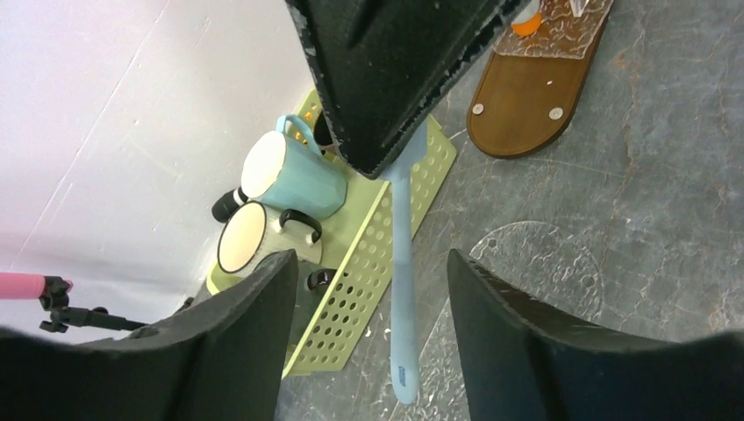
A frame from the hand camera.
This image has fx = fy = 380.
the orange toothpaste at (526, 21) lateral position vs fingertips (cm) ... right by 14.5
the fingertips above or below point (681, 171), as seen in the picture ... below
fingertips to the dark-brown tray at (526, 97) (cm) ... 27.6
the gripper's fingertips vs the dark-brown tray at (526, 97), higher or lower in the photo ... lower
